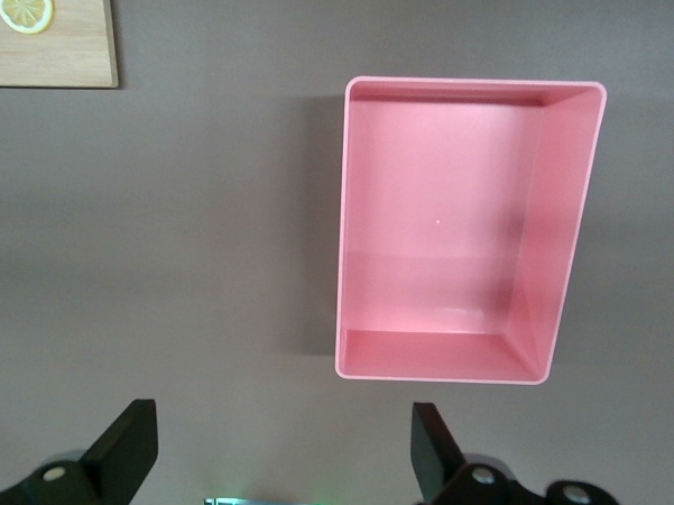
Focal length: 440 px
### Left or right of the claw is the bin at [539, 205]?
right

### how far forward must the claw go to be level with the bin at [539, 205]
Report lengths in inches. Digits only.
13.6

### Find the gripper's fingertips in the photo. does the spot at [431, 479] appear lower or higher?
lower

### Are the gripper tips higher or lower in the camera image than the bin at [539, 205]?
lower

